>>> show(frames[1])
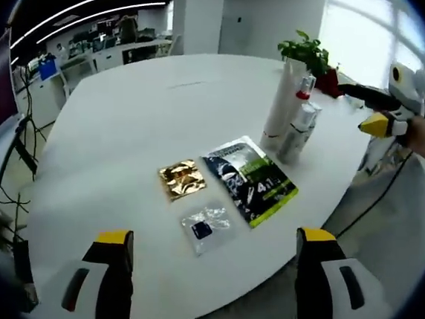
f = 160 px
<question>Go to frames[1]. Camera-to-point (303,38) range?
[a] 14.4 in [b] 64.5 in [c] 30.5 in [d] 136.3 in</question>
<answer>b</answer>
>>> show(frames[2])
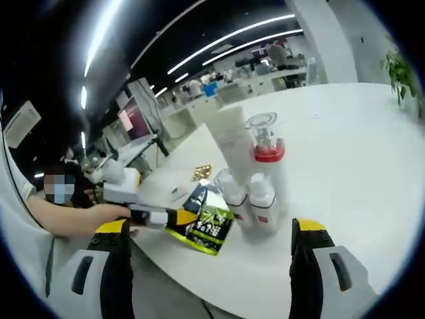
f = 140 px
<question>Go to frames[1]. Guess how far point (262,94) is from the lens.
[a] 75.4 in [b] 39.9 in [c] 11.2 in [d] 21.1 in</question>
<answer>d</answer>
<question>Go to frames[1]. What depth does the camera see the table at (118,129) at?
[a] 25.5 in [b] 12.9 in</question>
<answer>b</answer>
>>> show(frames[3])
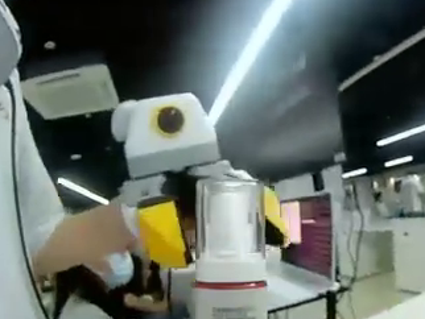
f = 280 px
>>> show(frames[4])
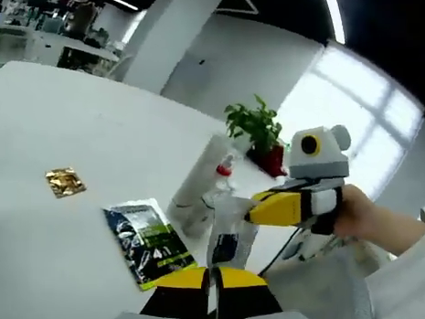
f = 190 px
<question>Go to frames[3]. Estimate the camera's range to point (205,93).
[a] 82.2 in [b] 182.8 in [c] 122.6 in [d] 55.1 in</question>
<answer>c</answer>
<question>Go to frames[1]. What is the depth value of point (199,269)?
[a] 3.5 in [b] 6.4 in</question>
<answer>b</answer>
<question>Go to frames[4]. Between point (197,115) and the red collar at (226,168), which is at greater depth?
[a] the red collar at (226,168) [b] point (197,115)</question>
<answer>b</answer>
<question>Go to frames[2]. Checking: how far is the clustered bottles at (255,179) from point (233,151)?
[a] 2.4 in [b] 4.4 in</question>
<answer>a</answer>
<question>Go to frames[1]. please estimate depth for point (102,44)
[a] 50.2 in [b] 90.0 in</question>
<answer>b</answer>
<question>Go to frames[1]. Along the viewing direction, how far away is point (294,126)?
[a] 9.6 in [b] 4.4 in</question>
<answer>a</answer>
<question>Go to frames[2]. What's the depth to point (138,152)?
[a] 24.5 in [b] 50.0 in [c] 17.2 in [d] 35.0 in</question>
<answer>a</answer>
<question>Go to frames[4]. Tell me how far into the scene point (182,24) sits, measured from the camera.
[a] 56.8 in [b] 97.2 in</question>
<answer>b</answer>
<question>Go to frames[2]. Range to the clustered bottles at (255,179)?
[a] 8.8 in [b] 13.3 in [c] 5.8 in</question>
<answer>c</answer>
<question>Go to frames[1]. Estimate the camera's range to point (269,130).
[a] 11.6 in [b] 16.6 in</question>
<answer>a</answer>
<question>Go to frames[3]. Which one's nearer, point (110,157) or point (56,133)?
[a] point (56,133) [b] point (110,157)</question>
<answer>a</answer>
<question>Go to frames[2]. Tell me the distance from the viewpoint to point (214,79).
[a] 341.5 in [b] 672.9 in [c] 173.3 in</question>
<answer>c</answer>
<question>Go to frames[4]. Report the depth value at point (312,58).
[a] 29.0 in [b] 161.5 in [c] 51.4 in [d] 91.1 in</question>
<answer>d</answer>
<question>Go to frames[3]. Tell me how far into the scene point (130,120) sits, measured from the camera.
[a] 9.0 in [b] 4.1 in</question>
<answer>a</answer>
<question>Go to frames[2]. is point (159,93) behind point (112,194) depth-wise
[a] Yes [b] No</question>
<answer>a</answer>
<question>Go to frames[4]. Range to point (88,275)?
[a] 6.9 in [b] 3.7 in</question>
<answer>a</answer>
